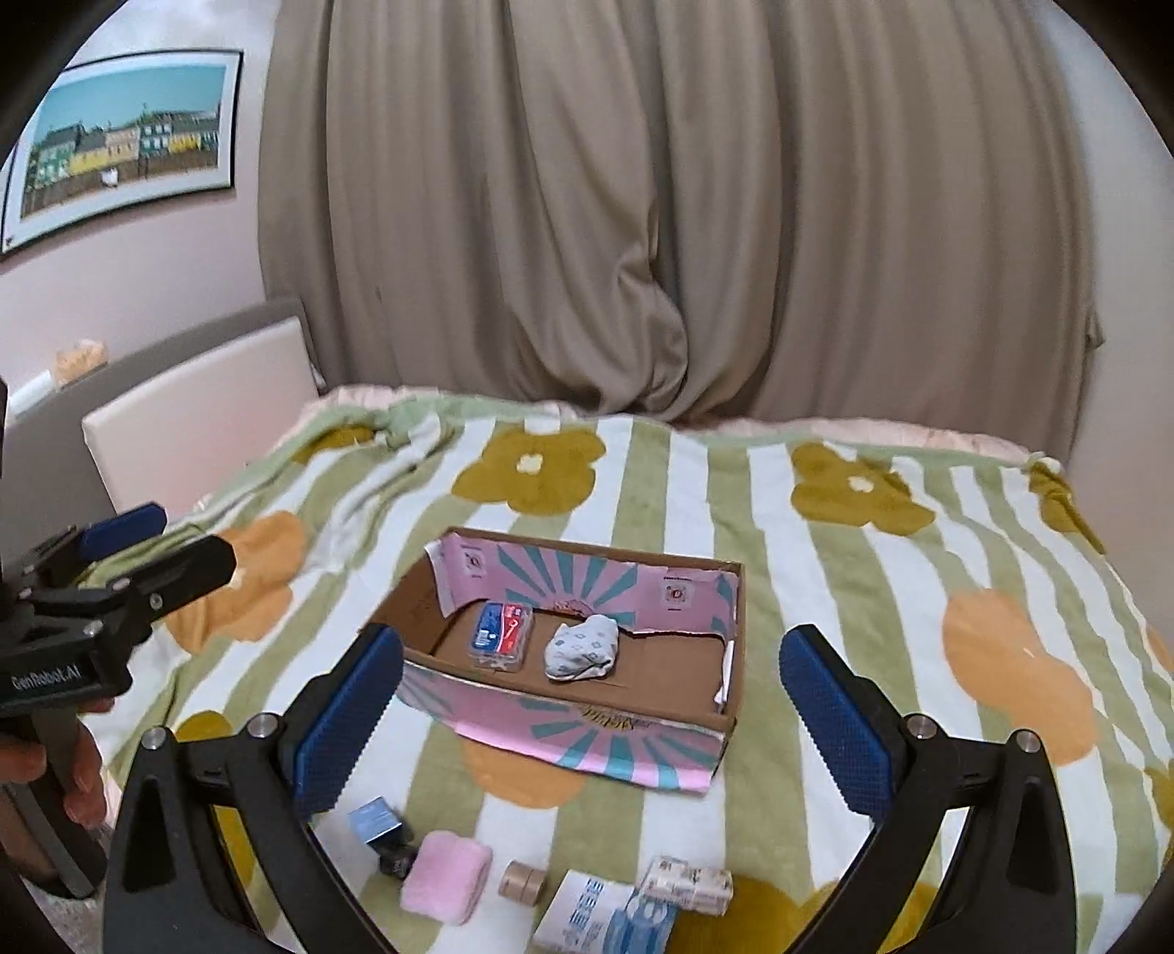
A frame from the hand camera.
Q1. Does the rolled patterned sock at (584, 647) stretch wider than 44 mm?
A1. yes

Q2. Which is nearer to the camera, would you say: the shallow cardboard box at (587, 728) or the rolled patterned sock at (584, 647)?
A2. the shallow cardboard box

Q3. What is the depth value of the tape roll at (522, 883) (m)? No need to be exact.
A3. 0.23 m

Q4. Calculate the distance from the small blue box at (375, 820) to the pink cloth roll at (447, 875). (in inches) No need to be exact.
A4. 3 in

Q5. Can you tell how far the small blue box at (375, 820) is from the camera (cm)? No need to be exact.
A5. 26 cm

